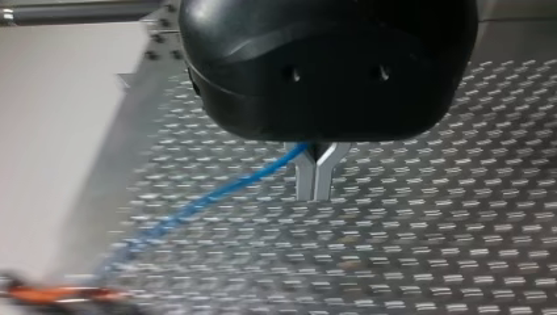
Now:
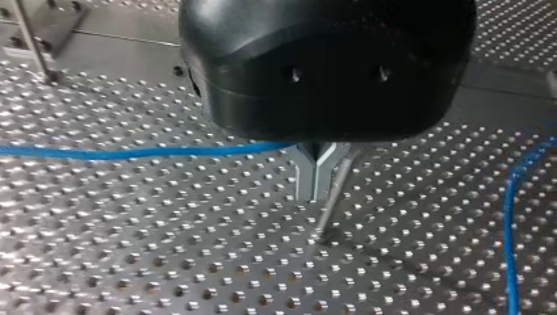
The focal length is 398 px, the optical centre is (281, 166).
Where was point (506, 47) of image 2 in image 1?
out of view
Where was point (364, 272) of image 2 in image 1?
out of view
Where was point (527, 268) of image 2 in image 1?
out of view
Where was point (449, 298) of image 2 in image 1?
out of view
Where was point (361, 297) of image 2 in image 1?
out of view
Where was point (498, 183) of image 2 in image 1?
out of view
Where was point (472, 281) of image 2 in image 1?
out of view
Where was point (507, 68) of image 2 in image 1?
out of view
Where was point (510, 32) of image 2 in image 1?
out of view
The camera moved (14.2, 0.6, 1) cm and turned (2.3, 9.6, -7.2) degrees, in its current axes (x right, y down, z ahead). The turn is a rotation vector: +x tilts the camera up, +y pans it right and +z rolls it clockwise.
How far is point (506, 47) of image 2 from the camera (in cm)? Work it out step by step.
Same point in image 1: out of view, so can't triangulate
Depth ≈ 53.3 cm
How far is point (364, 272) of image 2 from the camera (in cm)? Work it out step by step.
Same point in image 1: out of view, so can't triangulate
Depth ≈ 30.8 cm
